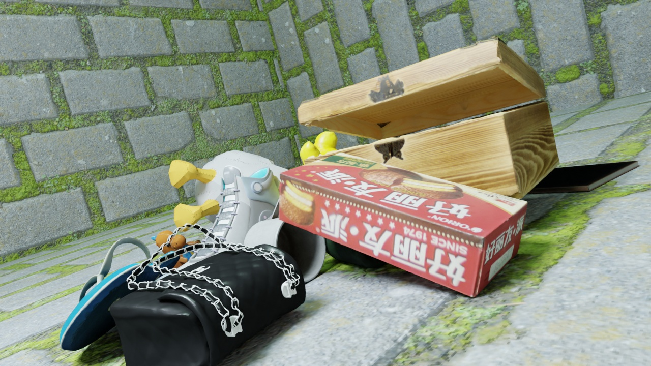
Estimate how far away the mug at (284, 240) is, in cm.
58.7
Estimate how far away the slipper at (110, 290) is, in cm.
58.7
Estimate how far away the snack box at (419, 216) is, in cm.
48.9
